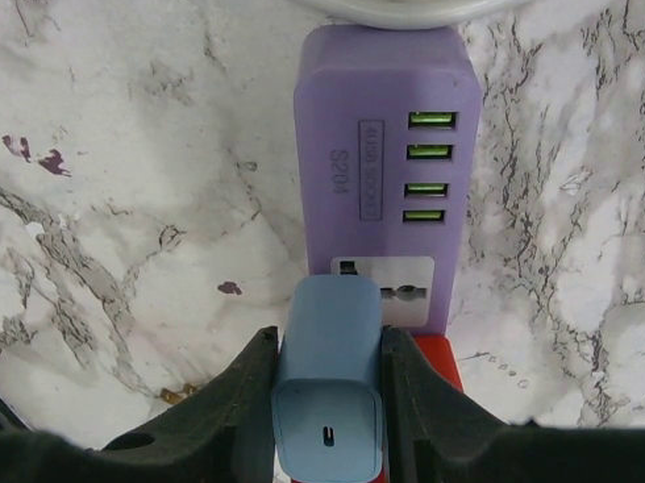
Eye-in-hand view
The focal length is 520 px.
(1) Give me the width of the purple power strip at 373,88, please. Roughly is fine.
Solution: Around 5 centimeters across.
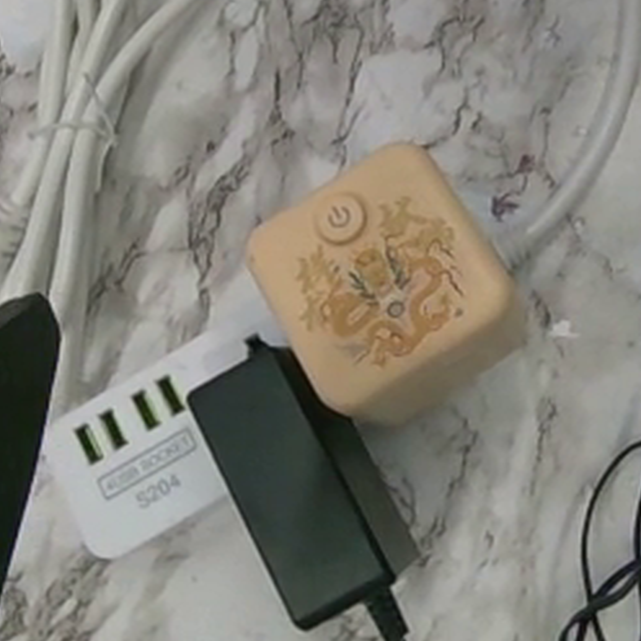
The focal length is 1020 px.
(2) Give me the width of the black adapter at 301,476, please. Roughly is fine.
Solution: Around 4 centimeters across.
